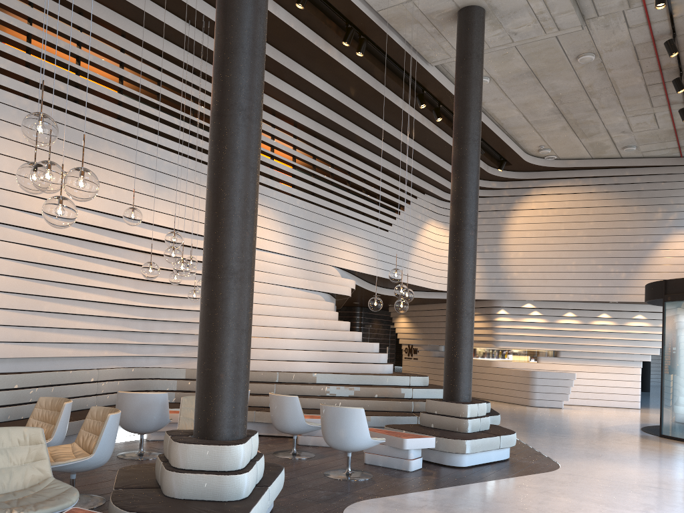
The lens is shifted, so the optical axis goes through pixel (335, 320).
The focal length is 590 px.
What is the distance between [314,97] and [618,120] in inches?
251

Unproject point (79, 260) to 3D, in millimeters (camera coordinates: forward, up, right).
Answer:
(7152, 721, -3109)

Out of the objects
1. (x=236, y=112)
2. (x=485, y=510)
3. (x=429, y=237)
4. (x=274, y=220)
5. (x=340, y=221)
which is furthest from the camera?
(x=429, y=237)

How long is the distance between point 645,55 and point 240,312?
28.3ft

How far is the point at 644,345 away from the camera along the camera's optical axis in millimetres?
15325

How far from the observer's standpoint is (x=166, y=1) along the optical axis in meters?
7.37

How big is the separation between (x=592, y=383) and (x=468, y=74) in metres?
10.6

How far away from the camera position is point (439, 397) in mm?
9673

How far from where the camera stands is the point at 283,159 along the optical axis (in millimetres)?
10108

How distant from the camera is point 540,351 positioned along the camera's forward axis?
53.1ft

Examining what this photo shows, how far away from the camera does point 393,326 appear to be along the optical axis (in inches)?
802

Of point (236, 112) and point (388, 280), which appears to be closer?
point (236, 112)

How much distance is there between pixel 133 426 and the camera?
6619 mm

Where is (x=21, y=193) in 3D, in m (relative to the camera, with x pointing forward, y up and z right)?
(6.43, 1.39, -3.43)

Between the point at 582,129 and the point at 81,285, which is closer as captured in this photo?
the point at 81,285

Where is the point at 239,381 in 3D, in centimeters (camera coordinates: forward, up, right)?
(412, -43, -67)

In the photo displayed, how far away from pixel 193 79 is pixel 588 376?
12462 mm

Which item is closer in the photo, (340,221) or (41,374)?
(41,374)

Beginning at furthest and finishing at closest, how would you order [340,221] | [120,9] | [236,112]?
[340,221] > [120,9] > [236,112]

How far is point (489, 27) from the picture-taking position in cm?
841

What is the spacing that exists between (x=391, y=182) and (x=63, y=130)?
7930 mm

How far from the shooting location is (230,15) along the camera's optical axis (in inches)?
164

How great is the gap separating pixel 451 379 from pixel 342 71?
5274 mm
